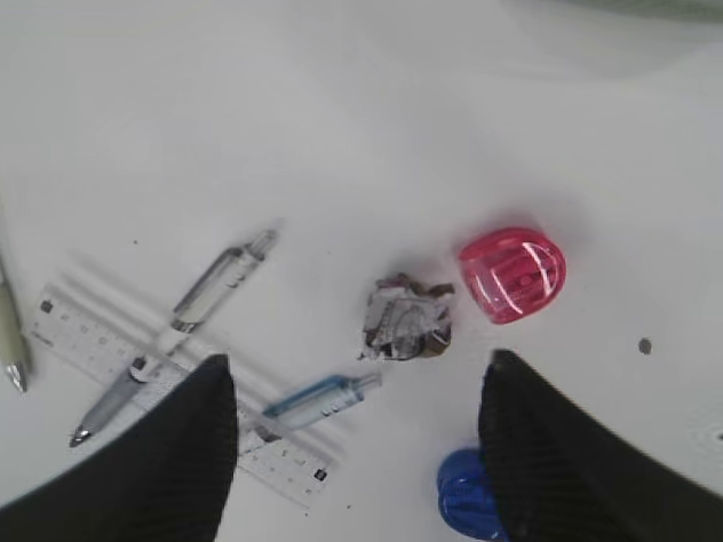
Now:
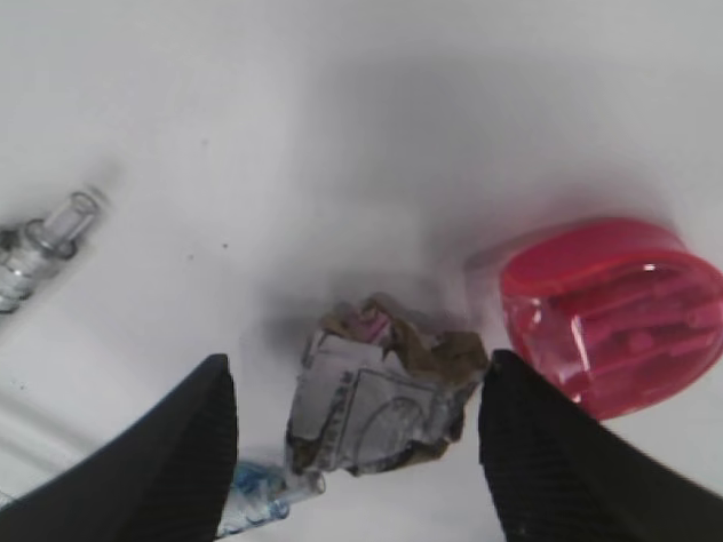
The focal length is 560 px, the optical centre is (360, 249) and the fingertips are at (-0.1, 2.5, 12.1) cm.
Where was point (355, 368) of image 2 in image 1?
[392, 299]
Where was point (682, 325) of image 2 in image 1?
[543, 271]
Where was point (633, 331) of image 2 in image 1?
[522, 276]
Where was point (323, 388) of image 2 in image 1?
[378, 309]
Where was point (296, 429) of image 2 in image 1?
[367, 327]
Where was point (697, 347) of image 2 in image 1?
[550, 280]
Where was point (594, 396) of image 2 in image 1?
[507, 310]
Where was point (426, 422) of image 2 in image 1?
[425, 315]
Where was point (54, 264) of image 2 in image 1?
[256, 262]
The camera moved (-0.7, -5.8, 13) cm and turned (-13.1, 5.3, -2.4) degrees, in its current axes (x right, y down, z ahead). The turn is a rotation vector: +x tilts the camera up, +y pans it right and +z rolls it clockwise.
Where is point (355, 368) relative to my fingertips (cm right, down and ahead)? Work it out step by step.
In image 1: (392, 299)
Lens distortion: small
With the camera's turn undone = (392, 299) rotated by (13.1, -5.3, 2.4) degrees = (341, 170)
Parallax in y = 170 - 368 = -198 px
Pixels from centre = 170 - 249 = -79 px
Depth = (focal length × move down - pixels from centre × move ahead) / parallax = (560 × (-5.8) - (-79) × 13) / (-198) = (-3248 - (-1027)) / (-198) = -2221 / (-198) = 11.2 cm
Right of the camera = (x - centre x) × depth / focal length = (355 - 360) × 11.2 / 560 = -0.1 cm
Down from the camera = (y - centre y) × depth / focal length = (368 - 249) × 11.2 / 560 = 2.4 cm
From the fingertips = (right, down, depth) - fingertips = (-0.1, 2.4, 11.2) - (-0.1, 2.5, 12.1) = (0.0, -0.1, -0.9) cm
Between the fingers? yes
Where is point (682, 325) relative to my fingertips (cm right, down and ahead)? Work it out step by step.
In image 1: (543, 271)
Lens distortion: small
With the camera's turn undone = (543, 271) rotated by (13.1, -5.3, 2.4) degrees = (491, 149)
Parallax in x = 491 - 682 = -191 px
Pixels from centre = 491 - 360 = 131 px
Depth = (focal length × move right - pixels from centre × move ahead) / parallax = (560 × (-0.7) - 131 × 13) / (-191) = (-392 - 1703) / (-191) = -2095 / (-191) = 11.0 cm
Right of the camera = (x - centre x) × depth / focal length = (682 - 360) × 11.0 / 560 = 6.3 cm
Down from the camera = (y - centre y) × depth / focal length = (325 - 249) × 11.0 / 560 = 1.5 cm
From the fingertips = (right, down, depth) - fingertips = (6.3, 1.5, 11.0) - (-0.1, 2.5, 12.1) = (6.4, -1.0, -1.1) cm
Between the fingers? no
